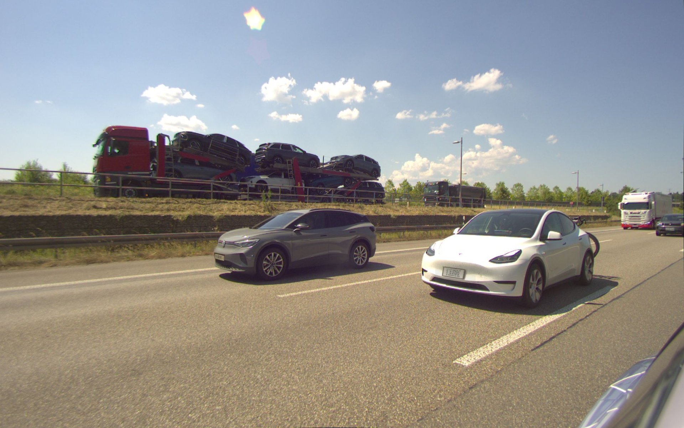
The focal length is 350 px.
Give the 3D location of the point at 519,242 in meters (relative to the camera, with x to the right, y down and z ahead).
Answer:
(3.03, 0.52, 5.89)

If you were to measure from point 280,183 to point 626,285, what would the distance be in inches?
645

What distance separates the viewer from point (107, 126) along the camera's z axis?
1710 centimetres

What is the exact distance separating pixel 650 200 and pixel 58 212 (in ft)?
160

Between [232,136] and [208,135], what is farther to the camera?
[232,136]

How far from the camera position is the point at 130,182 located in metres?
17.6

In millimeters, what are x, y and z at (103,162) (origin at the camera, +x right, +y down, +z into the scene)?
(-11161, -2162, 16898)

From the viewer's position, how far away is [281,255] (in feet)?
27.0

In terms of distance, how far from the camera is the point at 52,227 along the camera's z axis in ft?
41.3

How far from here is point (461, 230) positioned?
304 inches

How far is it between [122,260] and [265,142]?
14.0 metres

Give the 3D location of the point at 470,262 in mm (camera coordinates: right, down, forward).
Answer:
(2217, 845, 5892)

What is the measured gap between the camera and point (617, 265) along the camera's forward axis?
10.0 metres

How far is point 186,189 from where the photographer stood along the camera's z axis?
56.1ft

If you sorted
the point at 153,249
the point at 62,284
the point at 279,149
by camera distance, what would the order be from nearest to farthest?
the point at 62,284 → the point at 153,249 → the point at 279,149

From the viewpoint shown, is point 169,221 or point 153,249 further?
point 169,221

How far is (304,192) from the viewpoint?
87.5 feet

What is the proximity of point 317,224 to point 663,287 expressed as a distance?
7283 millimetres

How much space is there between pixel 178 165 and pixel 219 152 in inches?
93.1

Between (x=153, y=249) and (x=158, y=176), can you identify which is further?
(x=158, y=176)

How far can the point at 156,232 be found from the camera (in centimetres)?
1457

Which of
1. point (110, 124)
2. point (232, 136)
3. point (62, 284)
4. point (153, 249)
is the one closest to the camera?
point (62, 284)

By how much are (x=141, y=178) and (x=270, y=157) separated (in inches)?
301
